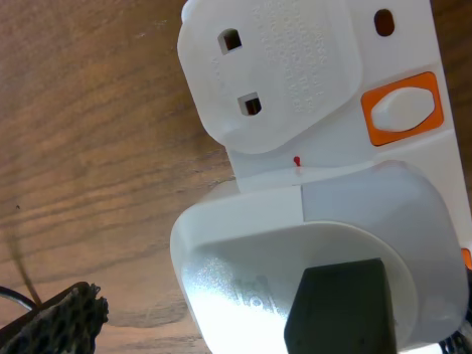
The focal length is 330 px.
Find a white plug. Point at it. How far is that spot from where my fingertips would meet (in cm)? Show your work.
Where the fingertips would meet: at (247, 299), depth ≈ 9.5 cm
White plug: at (270, 59), depth ≈ 9.0 cm
Forward = object depth - fingertip depth = 9.0 - 9.5 = -0.5 cm
Right of the fingertips ≈ 0.6 cm
Down from the fingertips ≈ -6.8 cm
Straight-line distance = sqrt(forward^2 + right^2 + down^2) = sqrt((-0.5)^2 + 0.6^2 + (-6.8)^2) = 6.8 cm
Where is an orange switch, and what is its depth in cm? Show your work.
Pixel: (394, 96)
Opposite edges: (366, 120), (439, 97)
Size in the image = sqrt((439 - 366)^2 + (120 - 97)^2) = 77 px
Physical size ≈ 2.1 cm
Distance from the camera = focal length * physical size / size in the image = 330 * 2.1 / 77 = 9.0 cm
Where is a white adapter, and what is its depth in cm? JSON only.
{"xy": [315, 71], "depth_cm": 8.8}
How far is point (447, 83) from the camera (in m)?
0.106
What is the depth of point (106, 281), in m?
0.169
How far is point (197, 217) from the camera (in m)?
0.082
